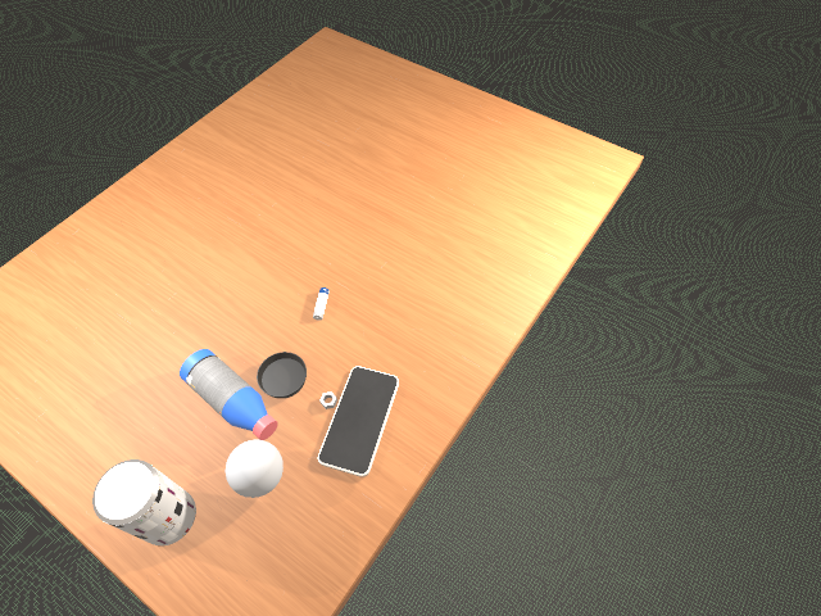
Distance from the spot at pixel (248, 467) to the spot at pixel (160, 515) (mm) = 98
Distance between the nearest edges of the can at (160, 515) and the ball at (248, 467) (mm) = 48
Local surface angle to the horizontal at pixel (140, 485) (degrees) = 0
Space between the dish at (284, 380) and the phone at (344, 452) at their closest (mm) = 53
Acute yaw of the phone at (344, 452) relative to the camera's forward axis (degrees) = 18
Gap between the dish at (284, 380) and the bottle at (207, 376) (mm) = 9
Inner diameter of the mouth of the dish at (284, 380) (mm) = 65
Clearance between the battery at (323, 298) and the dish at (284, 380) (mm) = 67
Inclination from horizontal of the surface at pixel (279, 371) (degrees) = 0
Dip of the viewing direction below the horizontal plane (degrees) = 57
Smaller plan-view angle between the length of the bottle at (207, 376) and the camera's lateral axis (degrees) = 40
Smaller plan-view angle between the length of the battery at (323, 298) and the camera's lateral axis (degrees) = 83
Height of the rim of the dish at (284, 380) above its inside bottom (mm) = 12
